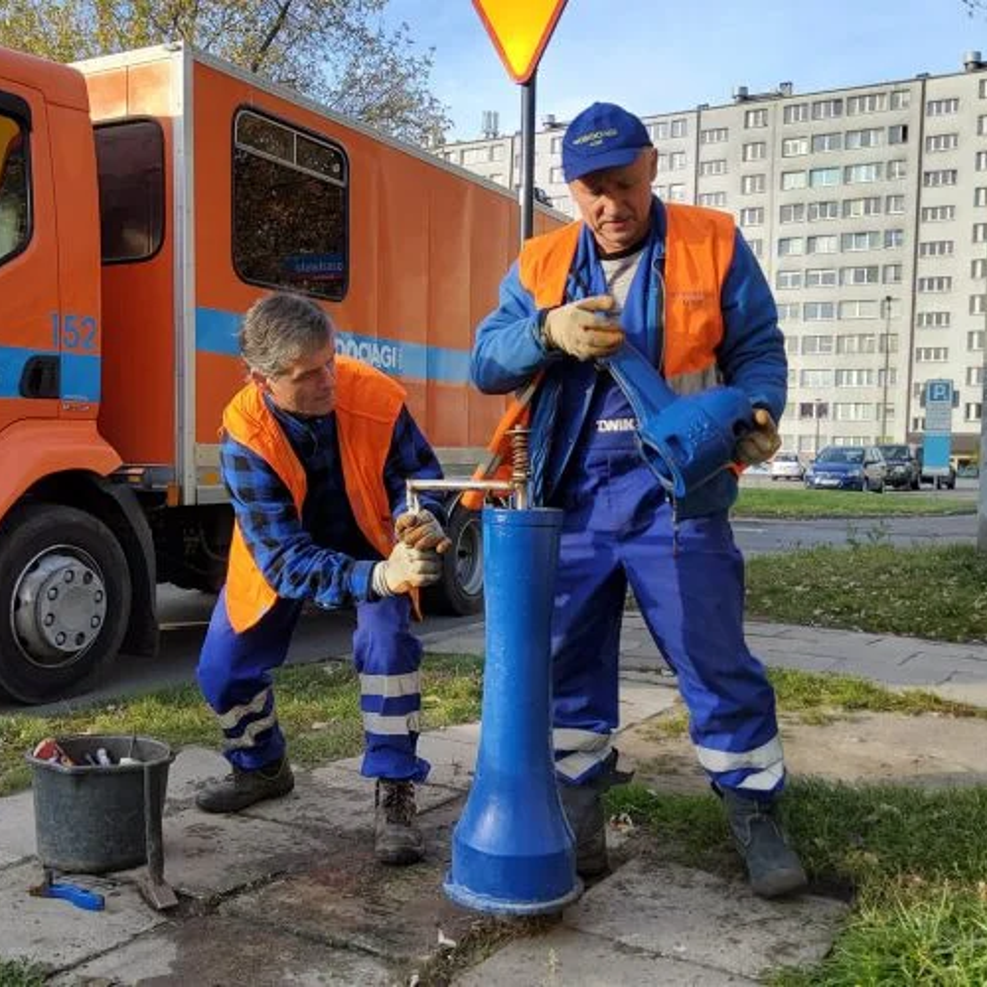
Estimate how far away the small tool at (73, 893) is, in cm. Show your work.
Edges: (36, 884), (105, 908)
Physical span across the view ≈ 18.1 cm
Apparent span = sqrt((105 - 36)^2 + (908 - 884)^2) = 73 px
Focal length ≈ 1170 px
Depth = focal length * physical span / apparent span = 1170 * 18.1 / 73 = 290.1 cm
